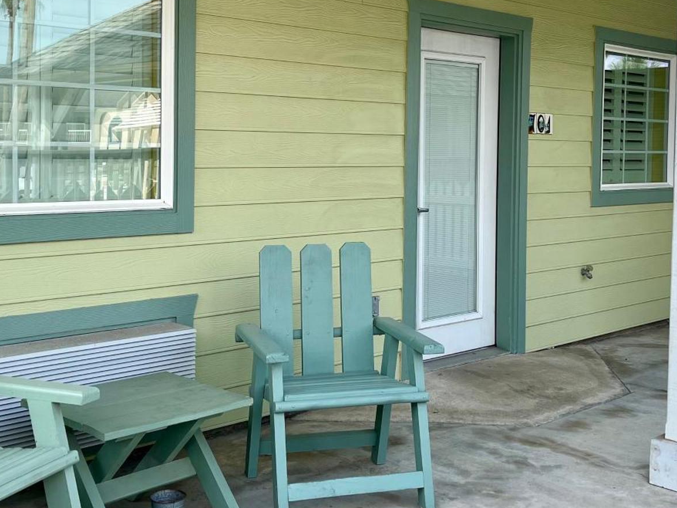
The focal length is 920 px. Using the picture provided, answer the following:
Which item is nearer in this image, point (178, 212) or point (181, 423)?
point (181, 423)

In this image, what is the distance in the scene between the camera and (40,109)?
3426 mm

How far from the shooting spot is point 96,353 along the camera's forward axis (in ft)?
11.1

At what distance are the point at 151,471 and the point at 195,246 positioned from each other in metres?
1.14

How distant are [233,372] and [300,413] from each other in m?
0.45

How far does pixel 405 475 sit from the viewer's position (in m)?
3.12

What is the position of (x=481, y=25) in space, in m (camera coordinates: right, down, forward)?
(0.78, -1.25, 5.01)

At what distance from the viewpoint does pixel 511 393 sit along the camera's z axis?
15.1 ft

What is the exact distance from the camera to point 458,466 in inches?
141

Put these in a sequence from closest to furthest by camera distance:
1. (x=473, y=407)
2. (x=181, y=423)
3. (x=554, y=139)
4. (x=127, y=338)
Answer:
(x=181, y=423)
(x=127, y=338)
(x=473, y=407)
(x=554, y=139)

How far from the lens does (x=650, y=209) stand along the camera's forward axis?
6.39 m

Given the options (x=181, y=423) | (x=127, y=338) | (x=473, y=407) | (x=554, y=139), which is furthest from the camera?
(x=554, y=139)

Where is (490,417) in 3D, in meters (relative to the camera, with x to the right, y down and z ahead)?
(0.70, 0.75, 4.23)

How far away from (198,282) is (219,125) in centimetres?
66

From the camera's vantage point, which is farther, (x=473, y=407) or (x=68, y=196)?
(x=473, y=407)

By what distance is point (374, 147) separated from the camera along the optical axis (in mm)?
4545

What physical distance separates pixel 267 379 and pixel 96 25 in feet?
5.01

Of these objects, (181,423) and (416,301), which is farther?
(416,301)

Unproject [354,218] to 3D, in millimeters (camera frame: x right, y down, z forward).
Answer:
(79, -173, 4485)

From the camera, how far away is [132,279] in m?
3.69

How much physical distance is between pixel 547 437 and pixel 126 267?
6.28 ft

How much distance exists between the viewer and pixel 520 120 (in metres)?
5.29

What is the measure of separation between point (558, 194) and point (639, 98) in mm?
1236
